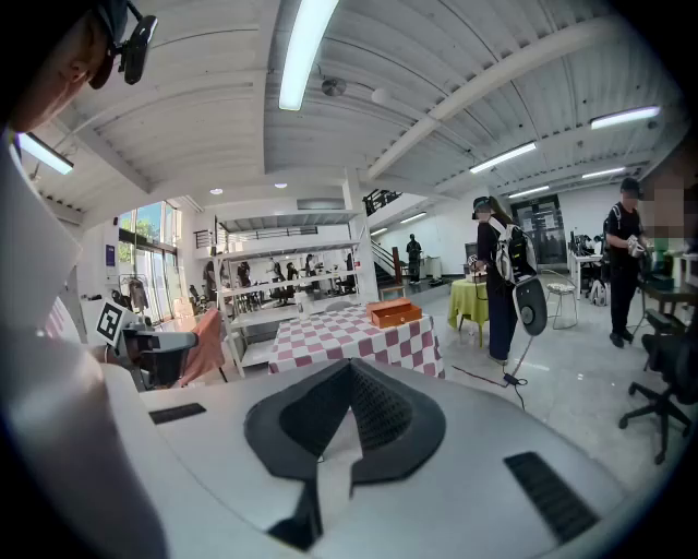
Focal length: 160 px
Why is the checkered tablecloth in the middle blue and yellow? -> It's actually reddish-pink and white.
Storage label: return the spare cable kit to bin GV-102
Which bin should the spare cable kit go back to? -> Bin GV-102
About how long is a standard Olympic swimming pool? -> 50 metres
Tell which is farther away: the green table @ <471, 300> or pixel <348, 193>. -> Pixel <348, 193>
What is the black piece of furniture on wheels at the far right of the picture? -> An office chair
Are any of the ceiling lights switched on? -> Yes, several long ceiling lights are glowing.
